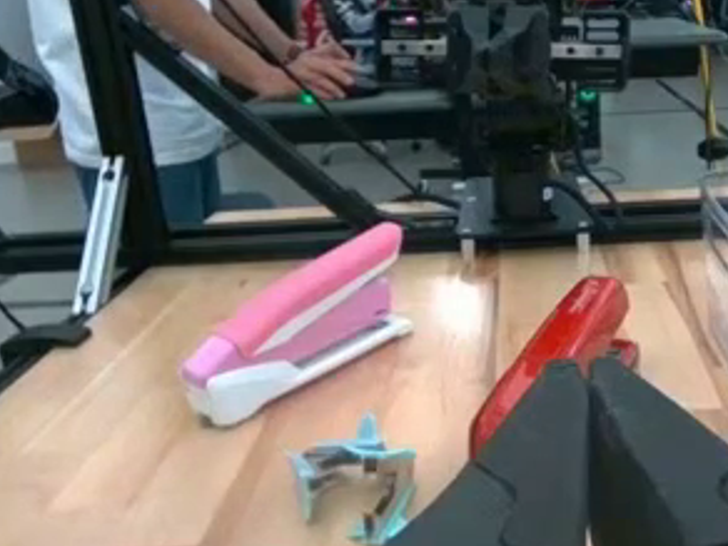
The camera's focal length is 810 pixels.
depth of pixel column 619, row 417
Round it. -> 0.08 m
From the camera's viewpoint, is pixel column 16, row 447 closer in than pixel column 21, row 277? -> yes
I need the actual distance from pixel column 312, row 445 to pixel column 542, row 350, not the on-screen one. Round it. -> 0.14 m
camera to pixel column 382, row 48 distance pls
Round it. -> 0.59 m
